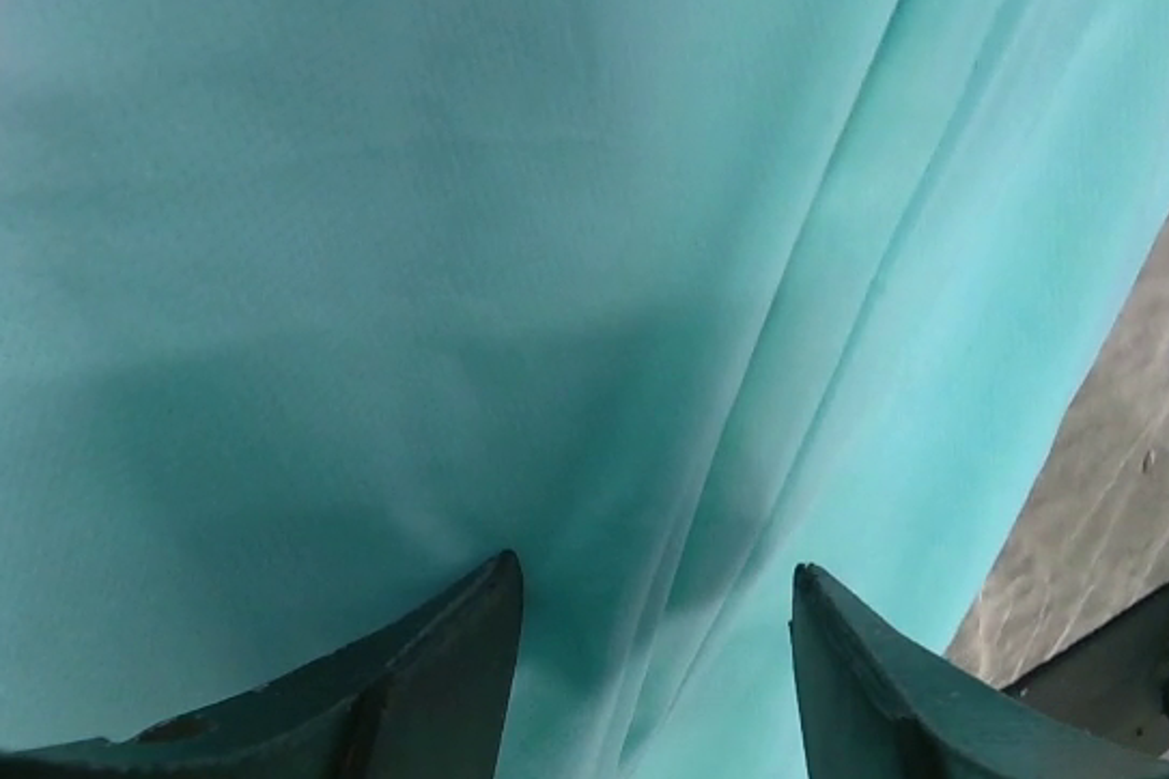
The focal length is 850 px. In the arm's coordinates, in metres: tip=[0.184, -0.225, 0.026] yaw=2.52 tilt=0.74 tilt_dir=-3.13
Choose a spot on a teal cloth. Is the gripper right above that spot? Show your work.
Teal cloth: pixel (677, 280)
Where the gripper would land: (606, 541)
Gap right in the picture ≈ 0.017 m
Gap up in the picture ≈ 0.047 m
Picture right, in the arm's axes = (cos(yaw), sin(yaw)) = (cos(2.52), sin(2.52)) = (-0.813, 0.582)
Picture up, in the arm's axes = (-sin(yaw), cos(yaw)) = (-0.582, -0.813)
Move = gap right * picture right + gap up * picture up = 0.017 * (-0.813, 0.582) + 0.047 * (-0.582, -0.813) = (-0.041, -0.028) m
Target = tip + move = (0.184, -0.225) + (-0.041, -0.028) = (0.143, -0.253) m
Distance to move = sqrt((-0.041)^2 + (-0.028)^2) = 0.050 m
Lined up (within 0.02 m)? 0.050 >= 0.02, so no
